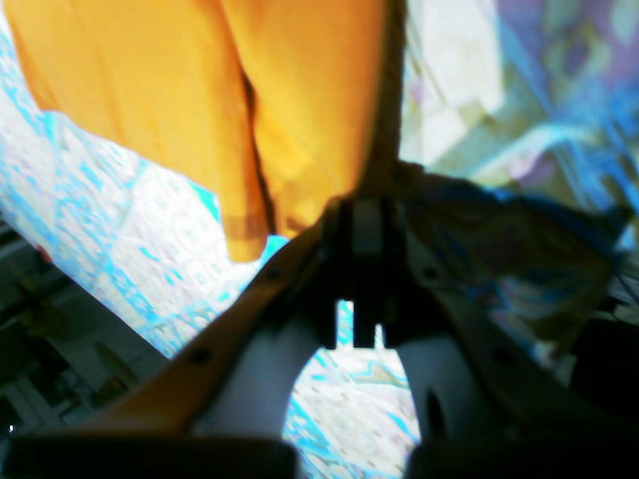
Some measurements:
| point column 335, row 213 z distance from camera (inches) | 4.2 |
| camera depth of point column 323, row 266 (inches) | 3.7 |
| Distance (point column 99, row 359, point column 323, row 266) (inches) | 88.3 |
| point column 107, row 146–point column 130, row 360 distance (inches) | 77.9 |
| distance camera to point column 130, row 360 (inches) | 76.4 |
